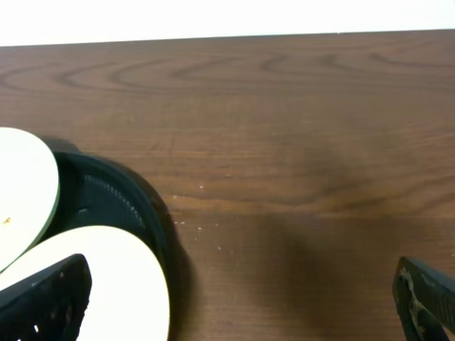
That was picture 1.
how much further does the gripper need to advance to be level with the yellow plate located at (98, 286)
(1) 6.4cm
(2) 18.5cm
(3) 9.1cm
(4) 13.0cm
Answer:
4
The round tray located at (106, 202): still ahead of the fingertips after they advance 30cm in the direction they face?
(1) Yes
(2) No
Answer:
2
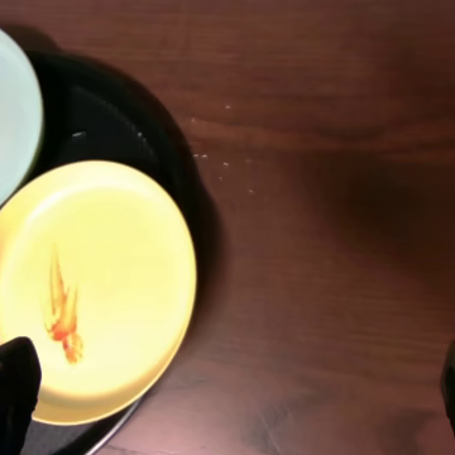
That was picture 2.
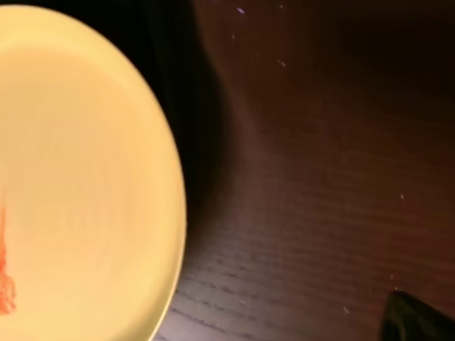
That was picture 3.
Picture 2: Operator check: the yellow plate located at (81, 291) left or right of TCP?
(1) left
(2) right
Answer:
1
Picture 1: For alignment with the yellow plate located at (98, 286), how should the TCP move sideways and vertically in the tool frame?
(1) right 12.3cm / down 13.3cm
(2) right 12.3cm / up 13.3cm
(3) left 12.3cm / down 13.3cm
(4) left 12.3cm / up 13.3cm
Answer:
3
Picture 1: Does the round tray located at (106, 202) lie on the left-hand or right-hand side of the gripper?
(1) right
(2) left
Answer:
2
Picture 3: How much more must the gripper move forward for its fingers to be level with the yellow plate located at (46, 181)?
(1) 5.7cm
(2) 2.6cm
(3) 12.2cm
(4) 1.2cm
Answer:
3
